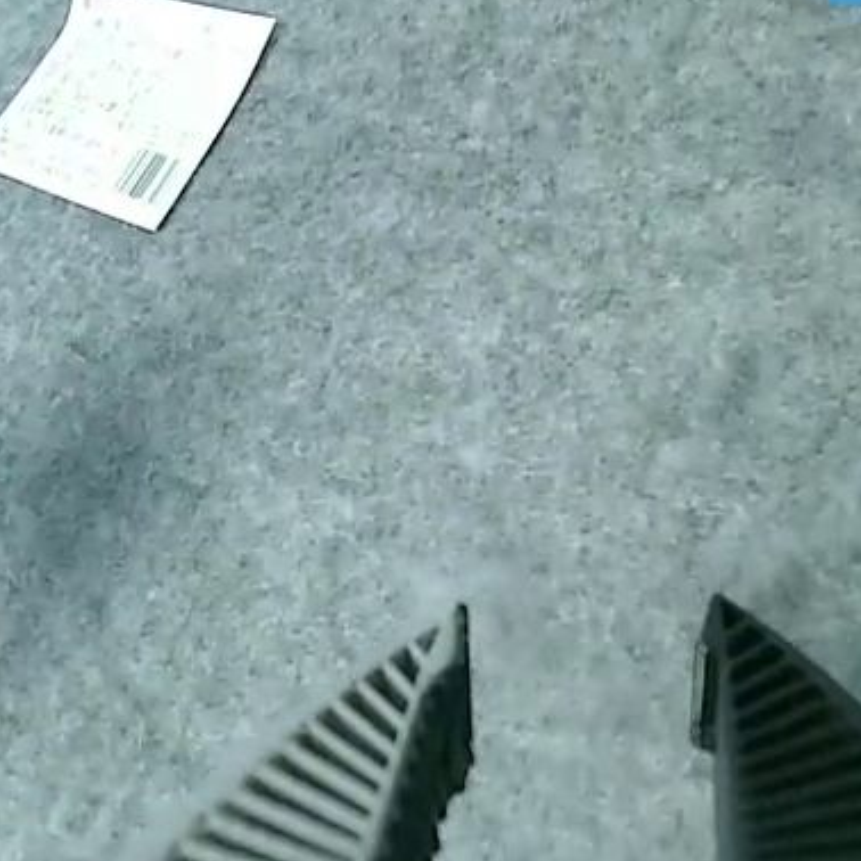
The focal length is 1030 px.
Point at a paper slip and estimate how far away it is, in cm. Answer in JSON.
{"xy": [130, 96], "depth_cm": 28.0}
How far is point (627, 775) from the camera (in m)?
0.171
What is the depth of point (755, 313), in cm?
18.8
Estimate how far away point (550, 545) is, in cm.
19.1
